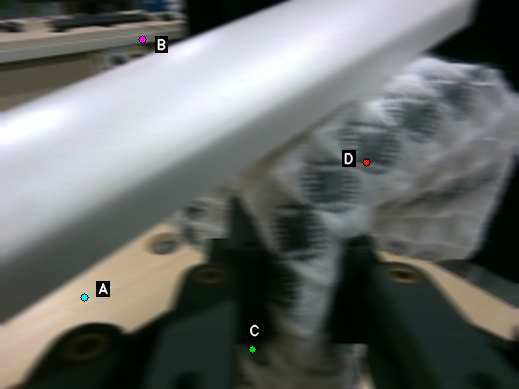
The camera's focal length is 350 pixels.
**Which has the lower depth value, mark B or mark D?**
mark D

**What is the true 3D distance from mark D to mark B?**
approximately 1667 millimetres

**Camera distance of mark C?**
approximately 85 millimetres

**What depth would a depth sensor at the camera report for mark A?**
approximately 428 millimetres

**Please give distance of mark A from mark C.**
approximately 413 millimetres

